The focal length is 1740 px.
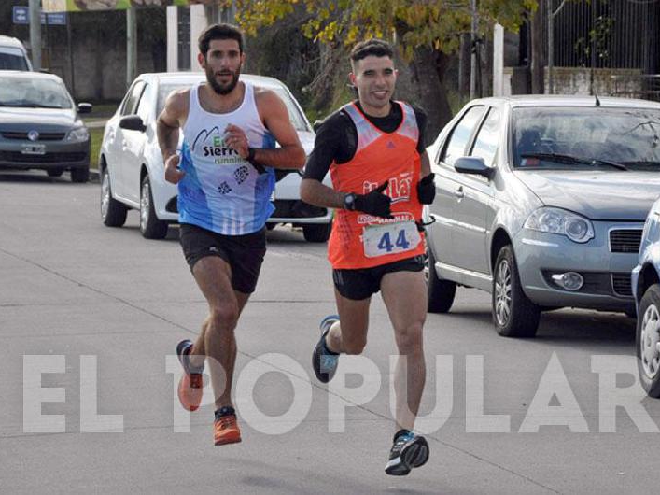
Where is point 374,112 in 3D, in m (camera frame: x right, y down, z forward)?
(0.20, -0.60, 7.75)

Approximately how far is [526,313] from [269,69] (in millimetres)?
34738

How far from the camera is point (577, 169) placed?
11983 mm

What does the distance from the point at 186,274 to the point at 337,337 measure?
6.79 meters

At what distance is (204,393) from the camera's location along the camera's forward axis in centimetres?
924

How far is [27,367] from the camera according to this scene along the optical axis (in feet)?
32.8

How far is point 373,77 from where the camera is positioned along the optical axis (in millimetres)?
7702

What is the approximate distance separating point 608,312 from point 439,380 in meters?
3.83

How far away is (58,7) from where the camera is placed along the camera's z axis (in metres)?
44.4

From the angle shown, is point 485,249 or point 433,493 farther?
point 485,249

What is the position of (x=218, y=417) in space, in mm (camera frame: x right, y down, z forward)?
(-486, 745, 7628)

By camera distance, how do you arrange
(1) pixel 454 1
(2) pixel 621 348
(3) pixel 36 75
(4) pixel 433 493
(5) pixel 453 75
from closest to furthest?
(4) pixel 433 493 → (2) pixel 621 348 → (1) pixel 454 1 → (3) pixel 36 75 → (5) pixel 453 75

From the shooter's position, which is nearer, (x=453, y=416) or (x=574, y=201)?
(x=453, y=416)

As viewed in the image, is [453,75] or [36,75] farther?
[453,75]

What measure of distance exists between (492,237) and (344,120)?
425 cm

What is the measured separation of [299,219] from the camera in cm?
1785

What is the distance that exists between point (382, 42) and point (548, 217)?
12.0 feet

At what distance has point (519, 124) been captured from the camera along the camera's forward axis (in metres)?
12.2

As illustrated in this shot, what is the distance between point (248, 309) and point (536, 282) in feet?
8.49

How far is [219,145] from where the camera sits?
26.5 feet

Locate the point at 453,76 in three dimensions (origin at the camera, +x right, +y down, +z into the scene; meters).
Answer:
(2.62, -3.64, 36.99)

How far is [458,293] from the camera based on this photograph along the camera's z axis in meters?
14.4

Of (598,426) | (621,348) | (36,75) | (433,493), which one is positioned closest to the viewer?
(433,493)
